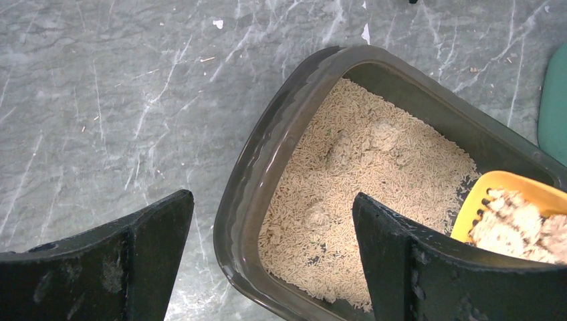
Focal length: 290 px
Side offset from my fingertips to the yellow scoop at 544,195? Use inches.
right: 7.1 in
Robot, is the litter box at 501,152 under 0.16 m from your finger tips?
no
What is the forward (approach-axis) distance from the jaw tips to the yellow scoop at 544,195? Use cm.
~2.5 cm
